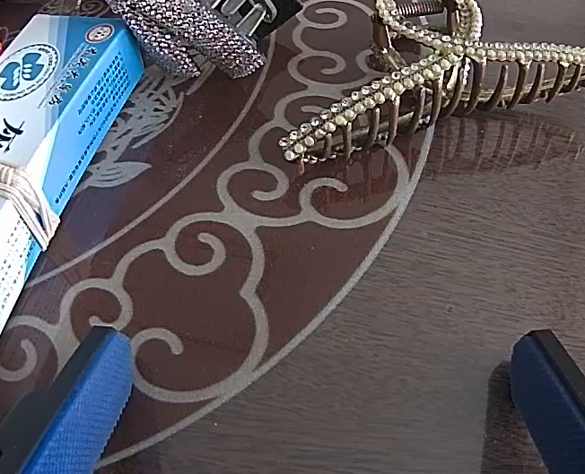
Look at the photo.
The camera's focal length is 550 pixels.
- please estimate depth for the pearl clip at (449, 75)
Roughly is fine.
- Approx. 0.14 m
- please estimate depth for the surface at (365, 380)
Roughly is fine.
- Approx. 0.12 m
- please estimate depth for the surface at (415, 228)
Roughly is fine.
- Approx. 0.14 m
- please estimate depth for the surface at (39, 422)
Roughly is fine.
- Approx. 0.08 m
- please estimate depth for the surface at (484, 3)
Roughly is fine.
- Approx. 0.20 m
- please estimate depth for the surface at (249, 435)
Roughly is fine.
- Approx. 0.11 m
